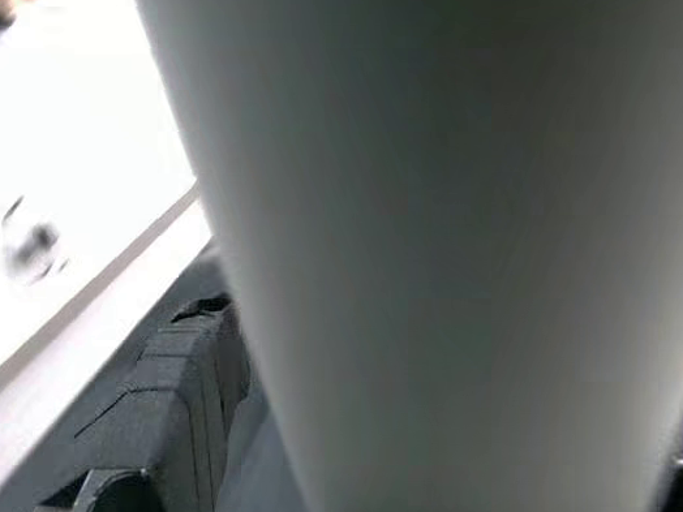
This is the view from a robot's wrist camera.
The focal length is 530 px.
Between point (119, 398) and point (387, 141), the one lying at greater depth is point (119, 398).
The distance from the camera to point (209, 330) comes out to 0.080 m.
Of point (176, 351) and point (278, 140), the shallower in depth is point (278, 140).
